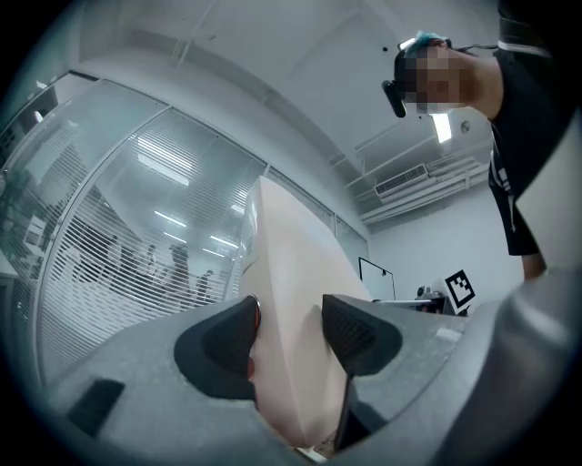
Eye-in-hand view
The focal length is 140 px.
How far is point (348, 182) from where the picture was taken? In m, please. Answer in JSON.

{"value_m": 2.48}

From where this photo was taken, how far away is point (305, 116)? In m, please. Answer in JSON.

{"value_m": 1.65}

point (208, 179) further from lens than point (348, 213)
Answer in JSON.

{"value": false}

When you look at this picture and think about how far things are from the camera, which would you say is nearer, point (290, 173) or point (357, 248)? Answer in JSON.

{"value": "point (290, 173)"}

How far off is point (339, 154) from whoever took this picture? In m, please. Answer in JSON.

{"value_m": 2.08}

